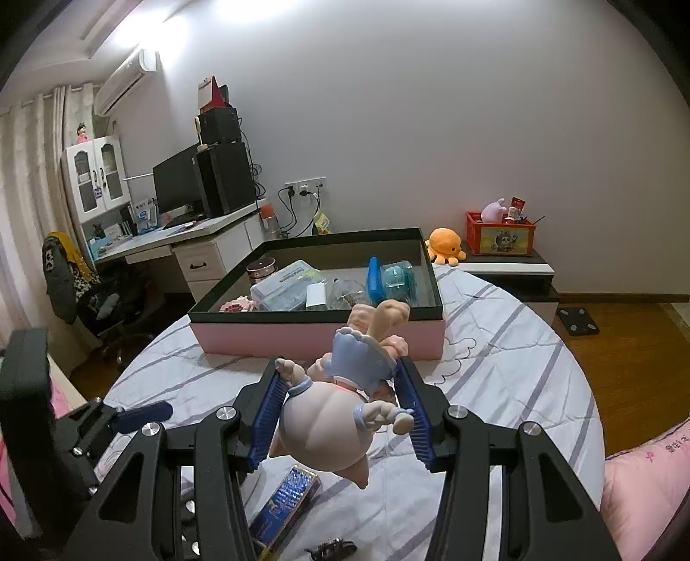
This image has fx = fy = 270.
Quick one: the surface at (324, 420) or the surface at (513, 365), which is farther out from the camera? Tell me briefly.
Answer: the surface at (513, 365)
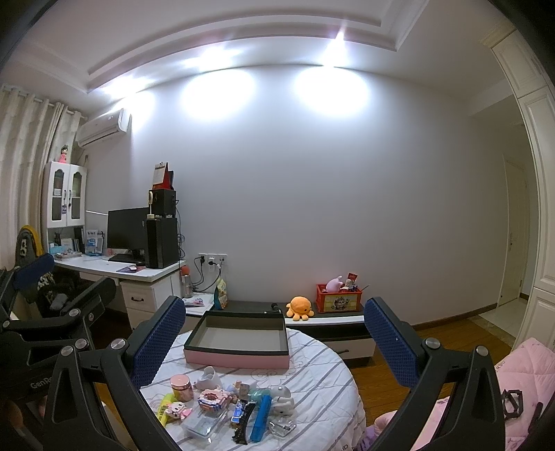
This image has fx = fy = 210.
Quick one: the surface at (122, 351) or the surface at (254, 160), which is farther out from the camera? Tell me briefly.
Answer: the surface at (254, 160)
